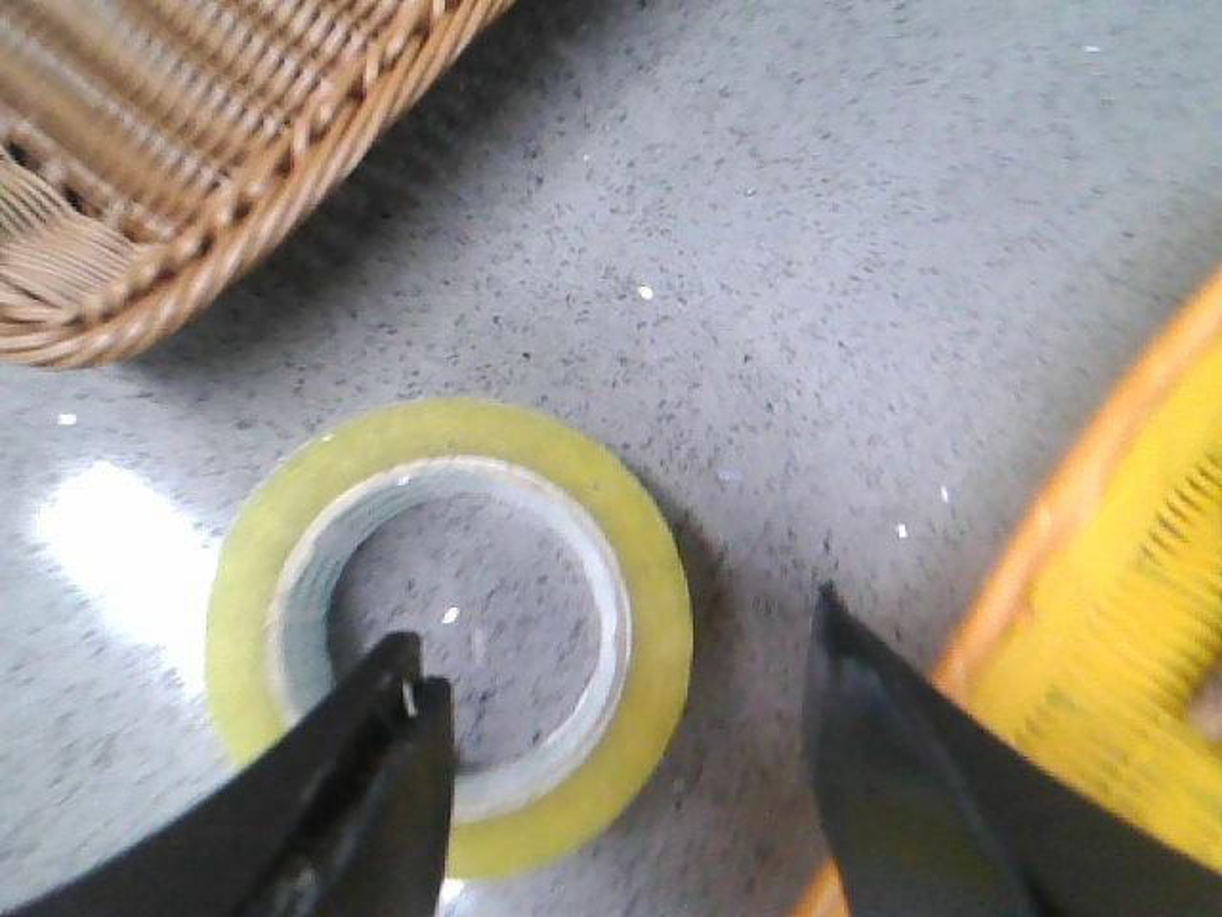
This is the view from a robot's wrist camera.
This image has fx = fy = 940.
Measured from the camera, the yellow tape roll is 21.5 centimeters away.
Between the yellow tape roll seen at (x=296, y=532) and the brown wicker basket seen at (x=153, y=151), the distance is 12.2 centimeters.
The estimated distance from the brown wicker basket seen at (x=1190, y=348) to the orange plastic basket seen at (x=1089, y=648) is 9.0 centimeters.
